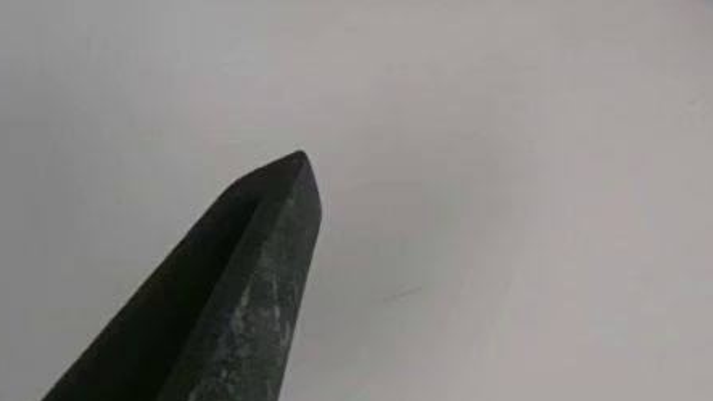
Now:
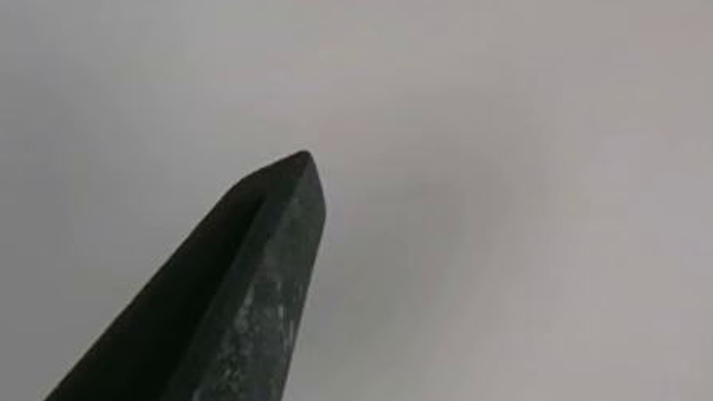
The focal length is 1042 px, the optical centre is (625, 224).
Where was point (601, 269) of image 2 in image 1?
[588, 362]
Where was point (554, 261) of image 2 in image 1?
[543, 354]
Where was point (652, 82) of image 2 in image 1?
[638, 180]
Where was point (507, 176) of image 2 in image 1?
[498, 271]
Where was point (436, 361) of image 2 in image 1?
out of view
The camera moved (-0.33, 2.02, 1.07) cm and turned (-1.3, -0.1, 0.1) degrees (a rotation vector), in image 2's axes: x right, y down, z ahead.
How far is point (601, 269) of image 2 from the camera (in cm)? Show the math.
In image 1: (588, 362)
Lens distortion: small
Corrected for the turn = (588, 362) rotated by (1.3, 0.1, -0.1) degrees = (590, 338)
Parallax in y = 338 − 269 = 69 px
Pixels from centre = 338 − 224 = 114 px
Depth = (focal length × move down − pixels from centre × move ahead) / parallax = (1042 × 2.02 − 114 × 1.07) / 69 = (2104.84 − 121.98) / 69 = 1982.86 / 69 = 28.7 cm
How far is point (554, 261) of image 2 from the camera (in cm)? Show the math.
In image 1: (543, 354)
Lens distortion: small
Corrected for the turn = (543, 354) rotated by (1.3, 0.1, -0.1) degrees = (545, 330)
Parallax in y = 330 − 261 = 69 px
Pixels from centre = 330 − 224 = 106 px
Depth = (focal length × move down − pixels from centre × move ahead) / parallax = (1042 × 2.02 − 106 × 1.07) / 69 = (2104.84 − 113.42) / 69 = 1991.42 / 69 = 28.9 cm
